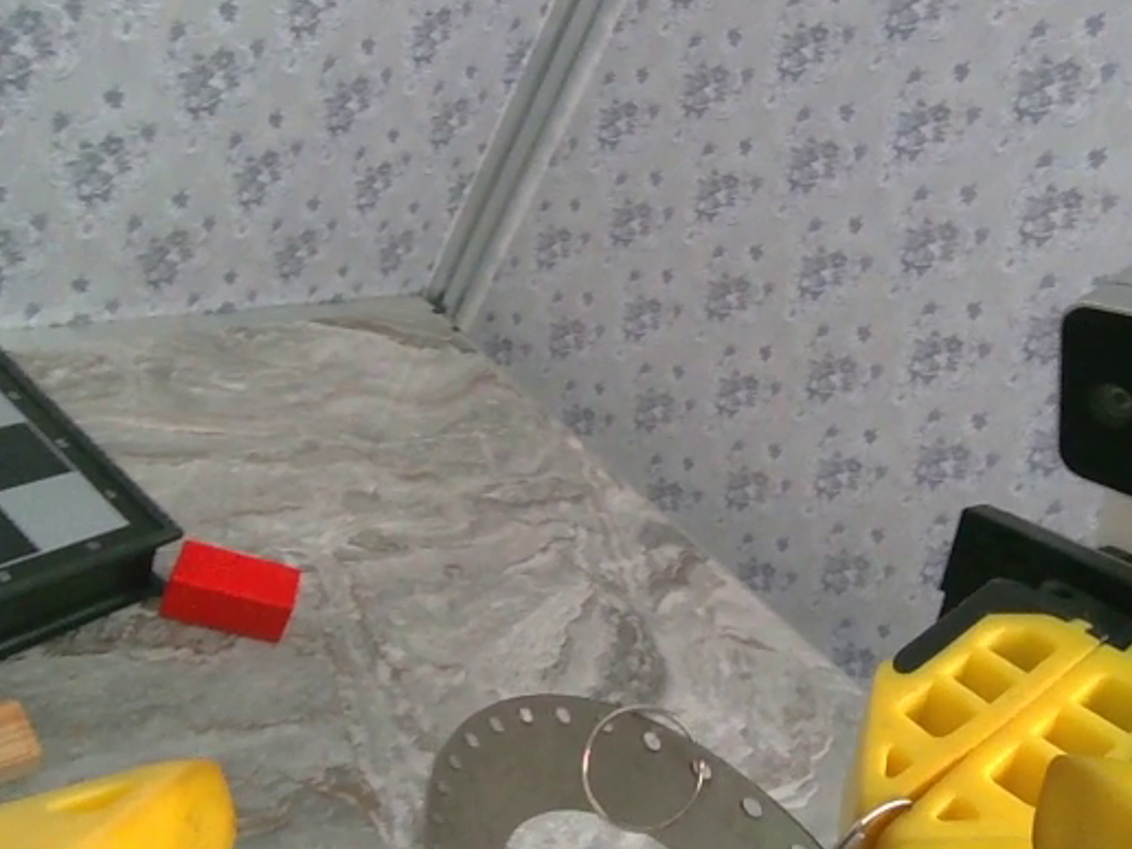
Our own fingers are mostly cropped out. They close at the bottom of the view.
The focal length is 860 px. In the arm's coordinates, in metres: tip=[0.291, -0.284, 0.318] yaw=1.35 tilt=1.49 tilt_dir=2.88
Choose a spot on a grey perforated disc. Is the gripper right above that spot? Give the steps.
Grey perforated disc: pixel (727, 825)
Where the gripper would land: below the image
Gap right in the image ≈ 0.040 m
Gap up in the image ≈ 0.039 m
Image right, in the arm's axes = (cos(yaw), sin(yaw)) = (cos(1.35), sin(1.35)) = (0.219, 0.976)
Image up, in the arm's axes = (-sin(yaw), cos(yaw)) = (-0.976, 0.219)
Move = gap right × image right + gap up × image up = 0.040 × (0.219, 0.976) + 0.039 × (-0.976, 0.219) = (-0.029, 0.048) m
Goal = tip + move = (0.291, -0.284) + (-0.029, 0.048) = (0.262, -0.236) m
Distance to move = √((-0.029)² + 0.048²) = 0.056 m
Lined up (within 0.02 m)? 0.056 ≥ 0.02, so no
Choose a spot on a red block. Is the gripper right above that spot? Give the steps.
Red block: pixel (220, 589)
Where the gripper would land: below the image
Gap right in the image ≈ -0.094 m
Gap up in the image ≈ 0.273 m
Image right, in the arm's axes = (cos(yaw), sin(yaw)) = (cos(1.35), sin(1.35)) = (0.219, 0.976)
Image up, in the arm's axes = (-sin(yaw), cos(yaw)) = (-0.976, 0.219)
Move = gap right × image right + gap up × image up = -0.094 × (0.219, 0.976) + 0.273 × (-0.976, 0.219) = (-0.287, -0.032) m
Goal = tip + move = (0.291, -0.284) + (-0.287, -0.032) = (0.004, -0.316) m
Distance to move = √((-0.287)² + (-0.032)²) = 0.289 m
Lined up (within 0.02 m)? 0.289 ≥ 0.02, so no
